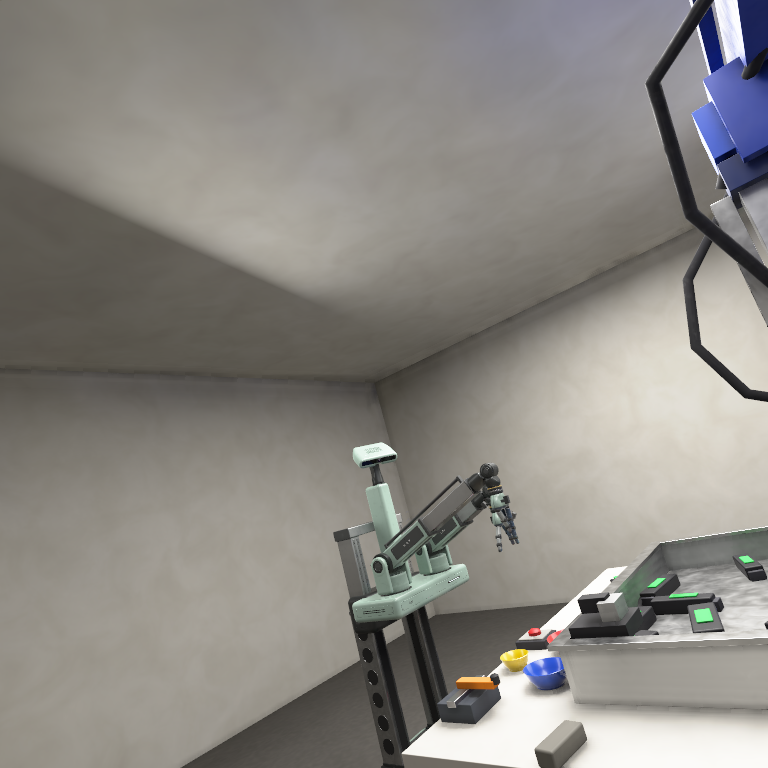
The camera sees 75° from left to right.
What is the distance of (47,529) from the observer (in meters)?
3.46

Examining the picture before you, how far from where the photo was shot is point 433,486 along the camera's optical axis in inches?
241.08

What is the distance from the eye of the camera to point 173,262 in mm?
2892

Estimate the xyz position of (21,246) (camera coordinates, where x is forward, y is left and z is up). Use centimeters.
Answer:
(243.6, 176.7, 67.0)

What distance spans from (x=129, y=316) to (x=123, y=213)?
112.1cm

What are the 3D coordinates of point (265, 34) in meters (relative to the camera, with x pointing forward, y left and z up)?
(1.736, 0.412, 1.214)

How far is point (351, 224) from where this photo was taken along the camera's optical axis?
299.2 centimetres

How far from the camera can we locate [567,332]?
5.13 m

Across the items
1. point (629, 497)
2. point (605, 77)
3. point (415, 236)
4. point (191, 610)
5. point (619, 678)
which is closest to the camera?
point (619, 678)

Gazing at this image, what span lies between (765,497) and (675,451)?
0.72 metres

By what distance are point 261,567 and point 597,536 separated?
3.23 m

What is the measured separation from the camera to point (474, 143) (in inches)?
101.36

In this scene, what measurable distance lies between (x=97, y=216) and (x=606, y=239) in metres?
3.72

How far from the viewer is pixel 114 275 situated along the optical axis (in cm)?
286.5

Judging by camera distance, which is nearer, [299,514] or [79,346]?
[79,346]

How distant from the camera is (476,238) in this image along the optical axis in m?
3.57

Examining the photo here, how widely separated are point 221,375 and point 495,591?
377.4 centimetres

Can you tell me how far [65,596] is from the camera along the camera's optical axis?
339.8cm

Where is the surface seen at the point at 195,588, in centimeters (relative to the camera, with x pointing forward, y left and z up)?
(405.8, 153.1, -166.0)

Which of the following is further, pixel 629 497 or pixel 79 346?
pixel 629 497

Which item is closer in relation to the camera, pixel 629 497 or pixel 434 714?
pixel 434 714

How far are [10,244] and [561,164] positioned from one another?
2968 millimetres

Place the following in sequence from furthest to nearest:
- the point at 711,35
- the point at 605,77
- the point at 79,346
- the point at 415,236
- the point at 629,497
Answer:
the point at 629,497 > the point at 79,346 > the point at 415,236 > the point at 605,77 > the point at 711,35
